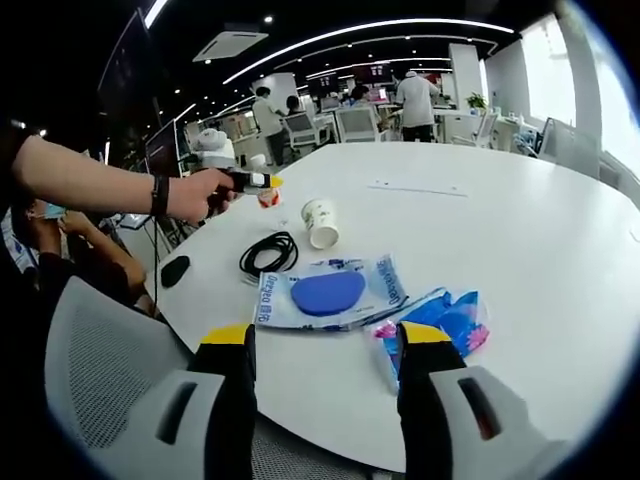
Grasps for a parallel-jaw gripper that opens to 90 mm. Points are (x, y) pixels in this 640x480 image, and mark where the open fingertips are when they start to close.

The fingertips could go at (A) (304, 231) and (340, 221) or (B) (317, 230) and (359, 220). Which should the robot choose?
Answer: A

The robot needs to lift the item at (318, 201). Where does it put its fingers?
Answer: [[301, 227], [342, 217]]

